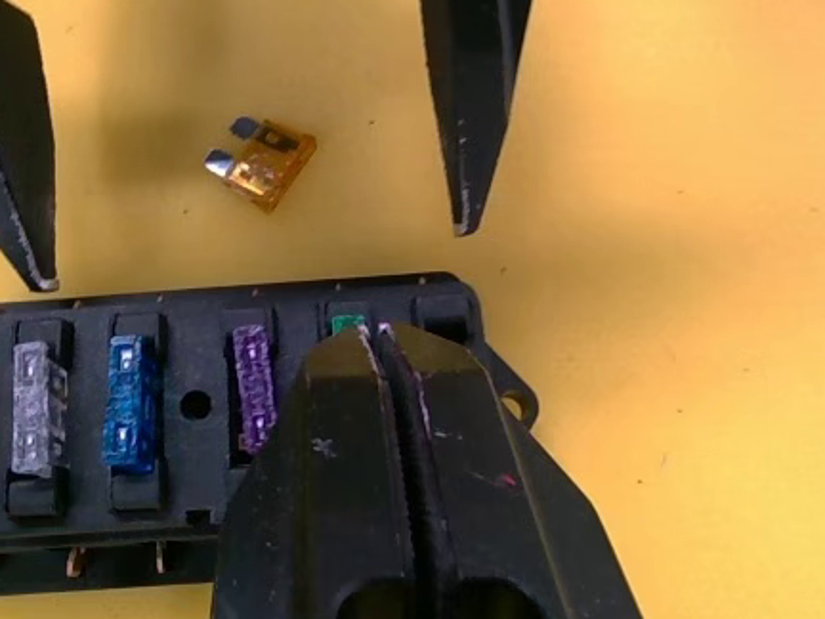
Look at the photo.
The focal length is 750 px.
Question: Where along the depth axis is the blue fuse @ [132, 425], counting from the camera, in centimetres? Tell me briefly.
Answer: It's 11.2 cm away.

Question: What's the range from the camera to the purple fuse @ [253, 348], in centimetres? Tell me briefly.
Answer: I'd say 12.0 cm.

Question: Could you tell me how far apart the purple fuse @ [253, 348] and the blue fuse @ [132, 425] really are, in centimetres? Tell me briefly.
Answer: 2.2 cm

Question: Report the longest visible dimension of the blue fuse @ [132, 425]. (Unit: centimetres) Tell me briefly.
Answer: It measures roughly 2.1 cm.

